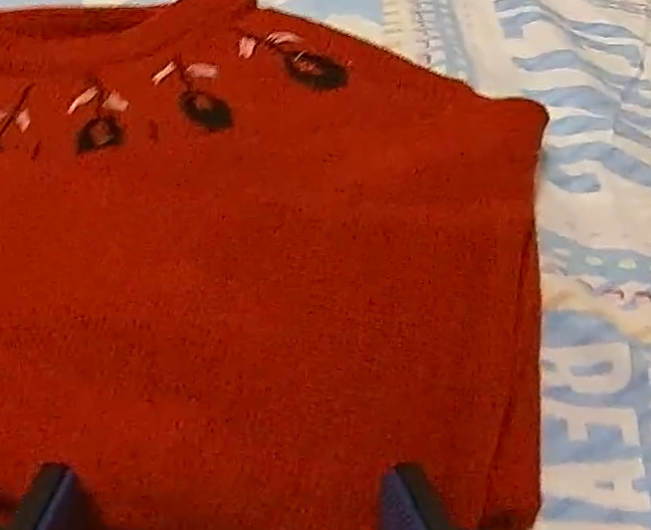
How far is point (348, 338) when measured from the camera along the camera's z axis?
0.498ft

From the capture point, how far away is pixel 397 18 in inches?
11.72

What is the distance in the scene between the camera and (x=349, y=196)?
0.191 metres

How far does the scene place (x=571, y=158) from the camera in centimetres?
24.4

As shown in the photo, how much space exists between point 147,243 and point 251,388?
5.7cm

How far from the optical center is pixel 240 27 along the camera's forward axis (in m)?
0.260

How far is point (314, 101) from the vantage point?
229 millimetres

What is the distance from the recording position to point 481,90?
26.5cm

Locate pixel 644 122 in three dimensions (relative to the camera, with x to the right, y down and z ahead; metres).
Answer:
(0.163, -0.073, 0.275)

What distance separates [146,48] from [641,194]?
8.67 inches

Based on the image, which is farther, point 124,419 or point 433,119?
point 433,119

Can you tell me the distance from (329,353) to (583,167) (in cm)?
15.6

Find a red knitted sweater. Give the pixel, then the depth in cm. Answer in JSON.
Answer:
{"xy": [83, 309], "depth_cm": 15.0}

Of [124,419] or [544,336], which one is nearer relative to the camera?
[124,419]

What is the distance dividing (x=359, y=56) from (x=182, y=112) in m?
0.082

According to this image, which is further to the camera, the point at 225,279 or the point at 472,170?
the point at 472,170

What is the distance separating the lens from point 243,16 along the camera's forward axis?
0.871 ft

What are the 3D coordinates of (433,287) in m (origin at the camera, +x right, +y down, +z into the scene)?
(0.030, 0.006, 0.167)
